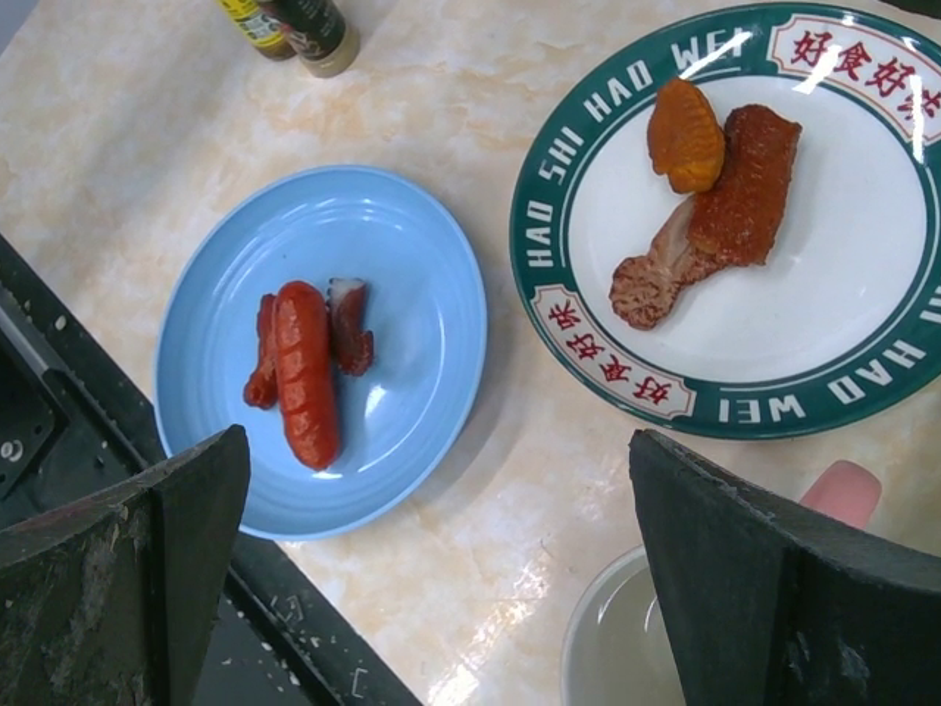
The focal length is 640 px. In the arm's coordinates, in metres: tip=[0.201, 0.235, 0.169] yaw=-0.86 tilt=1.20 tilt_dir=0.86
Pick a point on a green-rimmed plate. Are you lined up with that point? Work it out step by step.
Green-rimmed plate: pixel (799, 341)
Going straight down, the gripper lands at: (563, 500)
Offset right in the picture: about 0.104 m
Offset up in the picture: about 0.061 m
Picture right, in the arm's axes = (cos(yaw), sin(yaw)) = (cos(-0.86), sin(-0.86)) = (0.652, -0.758)
Picture up, in the arm's axes = (-sin(yaw), cos(yaw)) = (0.758, 0.652)
Move = offset right * picture right + offset up * picture up = 0.104 * (0.652, -0.758) + 0.061 * (0.758, 0.652) = (0.114, -0.039) m
Goal = tip + move = (0.201, 0.235) + (0.114, -0.039) = (0.315, 0.196) m
Distance to move = sqrt(0.114^2 + (-0.039)^2) = 0.120 m
Lined up (within 0.02 m)? 0.120 >= 0.02, so no
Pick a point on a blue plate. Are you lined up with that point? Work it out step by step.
Blue plate: pixel (343, 221)
Going straight down, the gripper lands at: (563, 500)
Offset right in the picture: about -0.114 m
Offset up in the picture: about 0.155 m
Picture right, in the arm's axes = (cos(yaw), sin(yaw)) = (cos(-0.86), sin(-0.86)) = (0.652, -0.758)
Picture up, in the arm's axes = (-sin(yaw), cos(yaw)) = (0.758, 0.652)
Move = offset right * picture right + offset up * picture up = -0.114 * (0.652, -0.758) + 0.155 * (0.758, 0.652) = (0.043, 0.187) m
Goal = tip + move = (0.201, 0.235) + (0.043, 0.187) = (0.244, 0.422) m
Distance to move = sqrt(0.043^2 + 0.187^2) = 0.192 m
Lined up (within 0.02 m)? 0.192 >= 0.02, so no
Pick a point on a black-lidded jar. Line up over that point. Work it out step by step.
Black-lidded jar: pixel (318, 30)
Going straight down, the gripper lands at: (563, 500)
Offset right in the picture: about -0.122 m
Offset up in the picture: about 0.269 m
Picture right, in the arm's axes = (cos(yaw), sin(yaw)) = (cos(-0.86), sin(-0.86)) = (0.652, -0.758)
Picture up, in the arm's axes = (-sin(yaw), cos(yaw)) = (0.758, 0.652)
Move = offset right * picture right + offset up * picture up = -0.122 * (0.652, -0.758) + 0.269 * (0.758, 0.652) = (0.124, 0.268) m
Goal = tip + move = (0.201, 0.235) + (0.124, 0.268) = (0.325, 0.503) m
Distance to move = sqrt(0.124^2 + 0.268^2) = 0.295 m
Lined up before the move (within 0.02 m)? 0.295 >= 0.02, so no
